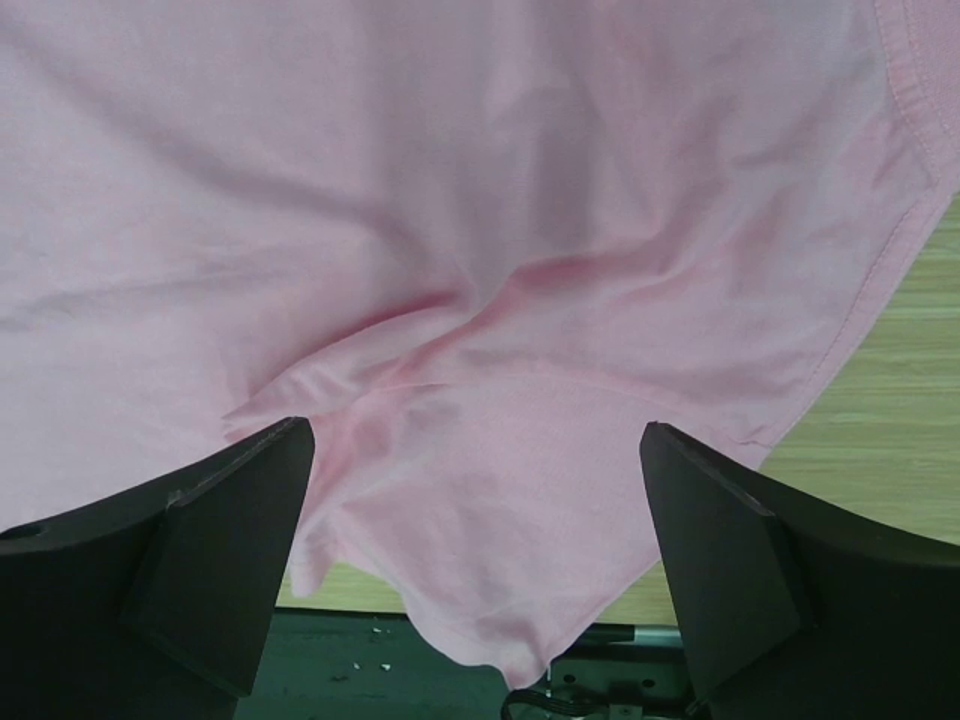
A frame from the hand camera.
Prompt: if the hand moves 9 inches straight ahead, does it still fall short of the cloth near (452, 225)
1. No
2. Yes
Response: 1

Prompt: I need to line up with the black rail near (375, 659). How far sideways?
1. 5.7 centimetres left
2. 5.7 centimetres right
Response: 1

